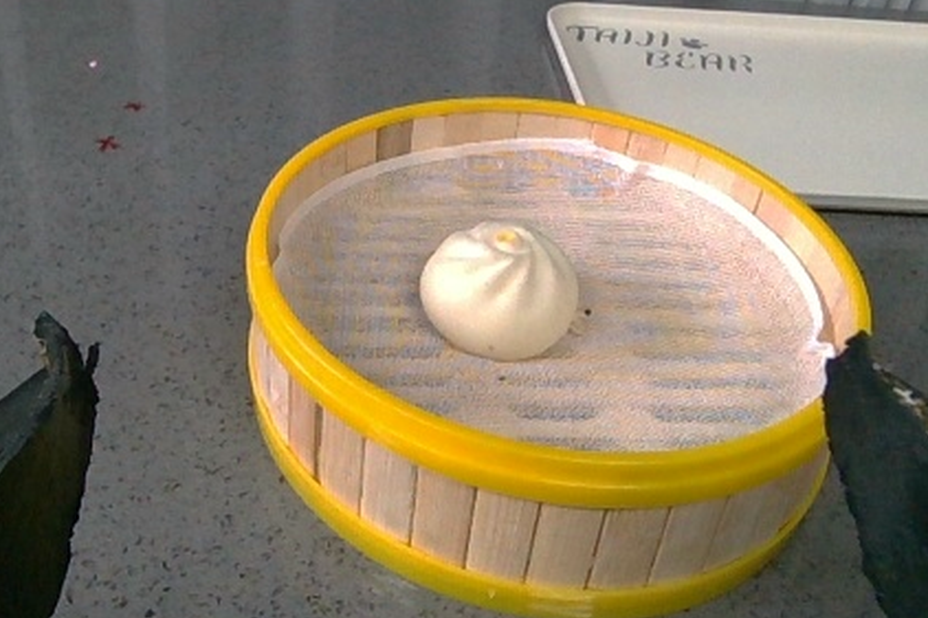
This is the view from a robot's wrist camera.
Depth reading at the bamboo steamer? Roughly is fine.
246 millimetres.
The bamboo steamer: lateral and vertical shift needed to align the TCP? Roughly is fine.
Right 31 millimetres, down 133 millimetres.
